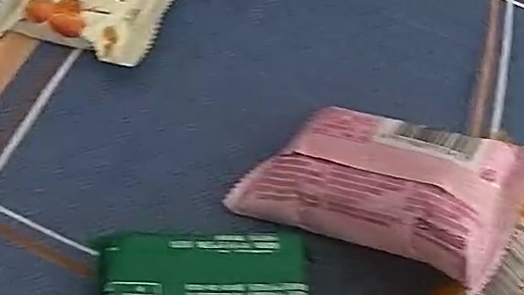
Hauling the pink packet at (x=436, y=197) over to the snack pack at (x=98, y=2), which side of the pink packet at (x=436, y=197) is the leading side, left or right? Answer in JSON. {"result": "left"}
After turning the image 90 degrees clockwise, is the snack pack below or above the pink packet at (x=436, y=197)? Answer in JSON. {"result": "above"}
